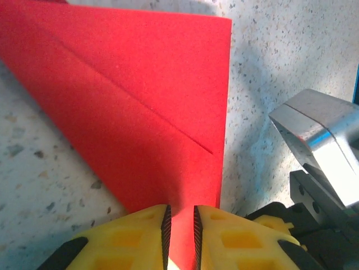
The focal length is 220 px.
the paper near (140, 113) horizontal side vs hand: left
